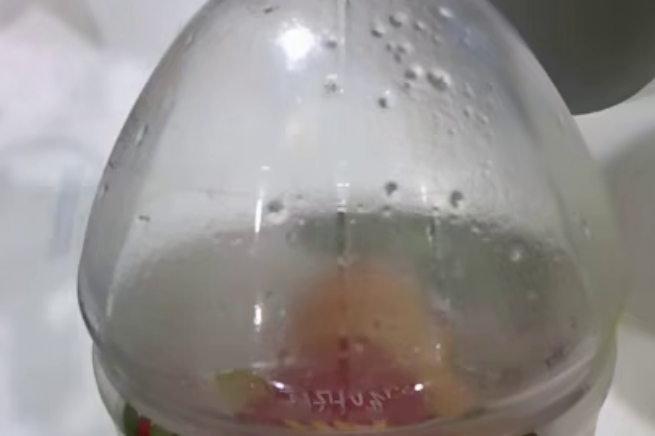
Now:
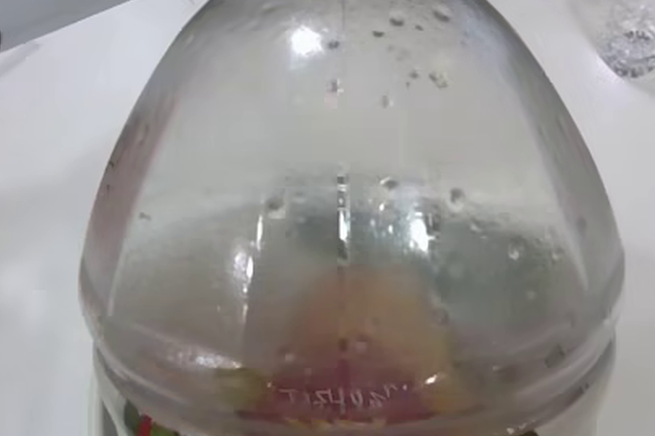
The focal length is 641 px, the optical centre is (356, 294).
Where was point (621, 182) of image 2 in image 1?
out of view
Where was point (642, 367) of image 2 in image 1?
out of view
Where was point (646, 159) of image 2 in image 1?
out of view
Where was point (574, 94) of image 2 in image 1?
out of view
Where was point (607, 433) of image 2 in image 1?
out of view
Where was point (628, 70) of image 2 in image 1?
out of view
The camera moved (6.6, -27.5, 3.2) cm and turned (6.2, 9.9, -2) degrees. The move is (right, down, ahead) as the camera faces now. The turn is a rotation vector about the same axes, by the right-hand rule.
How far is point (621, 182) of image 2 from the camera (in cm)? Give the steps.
Match in image 1: out of view, so can't triangulate
Depth: about 58.0 cm
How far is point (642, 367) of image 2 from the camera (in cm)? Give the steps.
Match in image 1: out of view, so can't triangulate
Depth: about 49.6 cm
